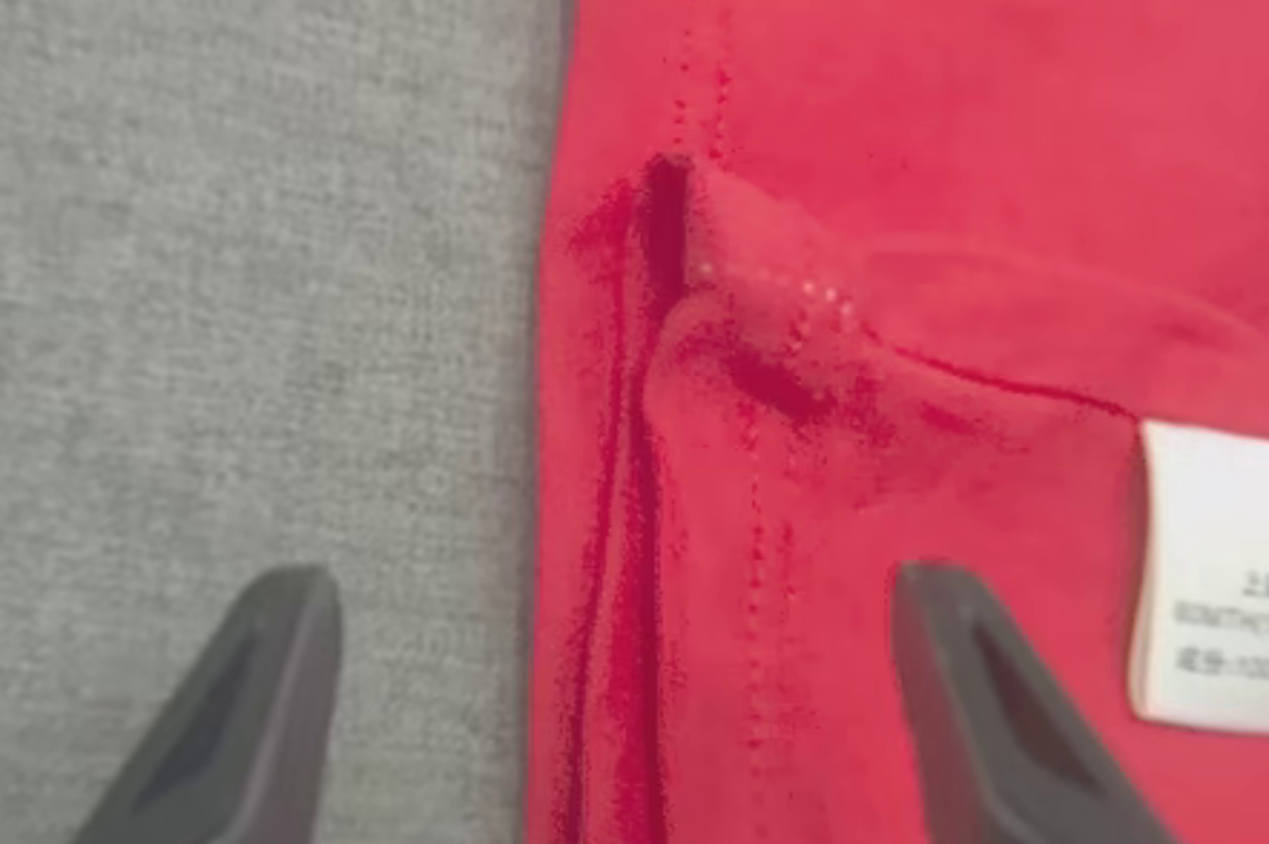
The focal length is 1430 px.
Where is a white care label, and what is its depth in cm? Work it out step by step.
Position in the image: (1250, 575)
Endpoints: (1241, 734), (1260, 439)
Size in the image = sqrt((1260 - 1241)^2 + (734 - 439)^2) = 296 px
True size: about 3.1 cm
Distance = focal length * true size / size in the image = 1430 * 3.1 / 296 = 15.0 cm
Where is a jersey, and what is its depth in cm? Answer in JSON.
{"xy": [1101, 133], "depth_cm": 17.4}
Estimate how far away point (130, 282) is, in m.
0.122
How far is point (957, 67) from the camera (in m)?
0.169
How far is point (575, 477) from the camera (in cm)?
13.1
